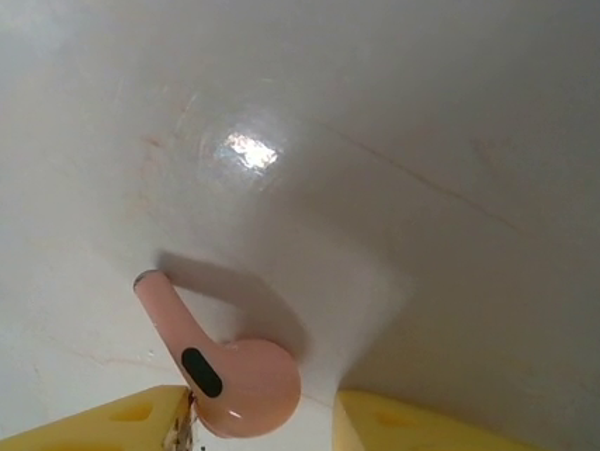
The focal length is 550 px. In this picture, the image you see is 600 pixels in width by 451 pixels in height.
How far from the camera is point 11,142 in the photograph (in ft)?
0.31

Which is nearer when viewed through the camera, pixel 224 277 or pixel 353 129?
pixel 353 129

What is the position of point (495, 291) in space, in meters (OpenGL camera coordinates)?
(0.025, -0.008, -0.073)

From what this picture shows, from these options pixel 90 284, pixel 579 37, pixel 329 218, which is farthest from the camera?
pixel 90 284

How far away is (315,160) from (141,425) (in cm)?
4.2

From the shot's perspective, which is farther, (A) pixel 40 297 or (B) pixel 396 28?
(A) pixel 40 297

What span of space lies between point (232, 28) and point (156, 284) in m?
0.04

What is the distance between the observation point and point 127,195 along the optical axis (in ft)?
0.30

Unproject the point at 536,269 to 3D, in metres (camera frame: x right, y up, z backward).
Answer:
(0.029, -0.005, -0.070)

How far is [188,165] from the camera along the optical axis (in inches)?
3.24

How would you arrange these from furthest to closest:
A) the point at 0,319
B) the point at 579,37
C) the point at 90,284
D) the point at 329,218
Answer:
the point at 0,319 > the point at 90,284 > the point at 329,218 > the point at 579,37

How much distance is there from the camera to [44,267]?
4.31 inches

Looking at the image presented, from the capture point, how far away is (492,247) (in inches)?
2.77

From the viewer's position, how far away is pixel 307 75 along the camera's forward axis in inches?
2.70

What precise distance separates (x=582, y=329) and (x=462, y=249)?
0.02 m

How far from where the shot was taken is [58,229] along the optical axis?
10.2 cm

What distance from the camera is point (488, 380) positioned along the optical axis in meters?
0.08

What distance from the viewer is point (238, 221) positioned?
84mm

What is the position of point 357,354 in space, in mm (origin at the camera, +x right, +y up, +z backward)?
(9, -20, -87)

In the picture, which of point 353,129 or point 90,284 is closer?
point 353,129

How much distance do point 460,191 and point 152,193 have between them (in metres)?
0.05

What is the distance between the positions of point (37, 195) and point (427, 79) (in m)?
0.07
